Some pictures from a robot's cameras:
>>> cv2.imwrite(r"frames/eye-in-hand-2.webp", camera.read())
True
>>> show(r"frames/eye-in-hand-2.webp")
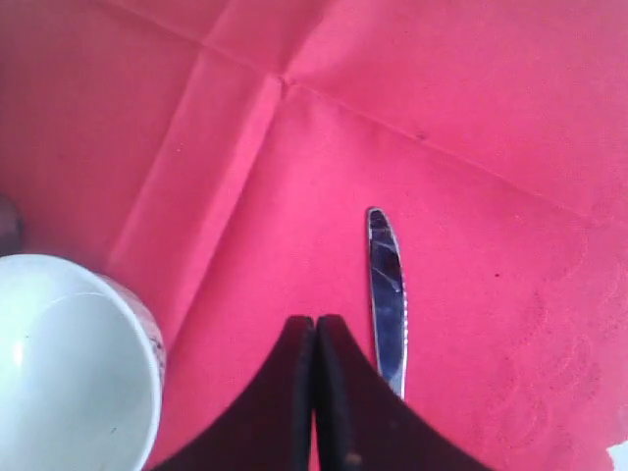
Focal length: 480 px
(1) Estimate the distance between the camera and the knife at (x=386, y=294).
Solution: 25.2 cm
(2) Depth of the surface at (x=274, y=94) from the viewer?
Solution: 25.8 cm
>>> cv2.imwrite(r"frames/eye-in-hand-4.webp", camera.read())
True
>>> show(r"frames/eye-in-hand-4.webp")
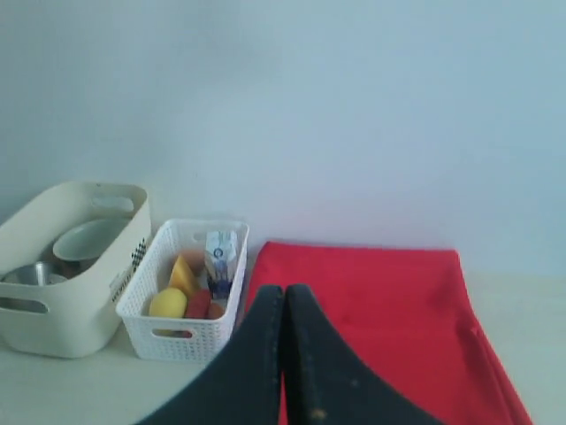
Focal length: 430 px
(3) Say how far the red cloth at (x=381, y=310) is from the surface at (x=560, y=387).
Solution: 23.9 cm
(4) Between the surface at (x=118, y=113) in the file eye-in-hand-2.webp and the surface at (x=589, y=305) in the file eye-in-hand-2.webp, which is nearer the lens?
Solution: the surface at (x=589, y=305) in the file eye-in-hand-2.webp
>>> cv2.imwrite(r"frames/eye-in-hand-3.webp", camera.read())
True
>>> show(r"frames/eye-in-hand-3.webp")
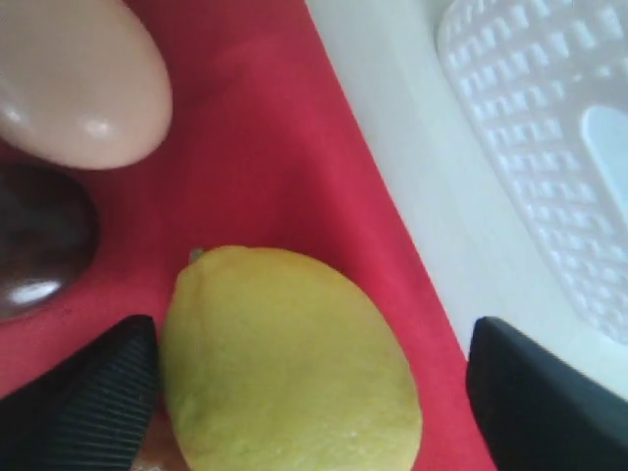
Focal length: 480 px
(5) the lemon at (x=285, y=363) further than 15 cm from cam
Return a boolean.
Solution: false
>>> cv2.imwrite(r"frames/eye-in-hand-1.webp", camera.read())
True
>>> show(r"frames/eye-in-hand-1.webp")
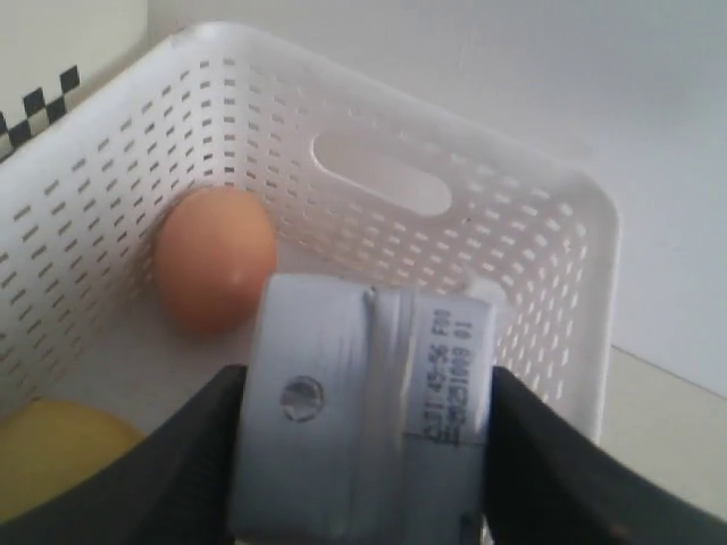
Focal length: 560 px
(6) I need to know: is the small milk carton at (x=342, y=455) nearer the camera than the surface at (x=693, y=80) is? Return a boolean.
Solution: true
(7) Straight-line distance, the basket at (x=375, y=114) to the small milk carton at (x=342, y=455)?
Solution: 12.0 cm
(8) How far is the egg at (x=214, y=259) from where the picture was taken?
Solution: 19.1 cm
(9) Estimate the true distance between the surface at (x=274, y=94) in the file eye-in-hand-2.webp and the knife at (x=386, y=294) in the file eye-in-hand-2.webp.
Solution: 12.1 cm
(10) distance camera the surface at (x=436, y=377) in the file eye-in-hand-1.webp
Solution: 9.4 cm
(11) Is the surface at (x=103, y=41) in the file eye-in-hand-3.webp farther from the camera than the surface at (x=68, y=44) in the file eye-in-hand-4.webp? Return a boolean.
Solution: false
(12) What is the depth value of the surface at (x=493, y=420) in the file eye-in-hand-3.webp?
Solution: 10.6 cm
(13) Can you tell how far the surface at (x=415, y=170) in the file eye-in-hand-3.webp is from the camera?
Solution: 15.4 cm
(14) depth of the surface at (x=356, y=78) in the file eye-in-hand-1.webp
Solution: 17.9 cm
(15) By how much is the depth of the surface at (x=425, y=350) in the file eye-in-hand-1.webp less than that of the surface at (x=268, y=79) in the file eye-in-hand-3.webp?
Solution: 4.3 cm
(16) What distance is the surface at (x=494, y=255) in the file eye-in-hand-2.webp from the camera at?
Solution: 24.3 cm
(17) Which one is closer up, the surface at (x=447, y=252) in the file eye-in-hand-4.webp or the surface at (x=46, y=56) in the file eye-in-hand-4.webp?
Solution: the surface at (x=46, y=56) in the file eye-in-hand-4.webp
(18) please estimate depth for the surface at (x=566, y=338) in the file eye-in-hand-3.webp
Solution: 16.6 cm
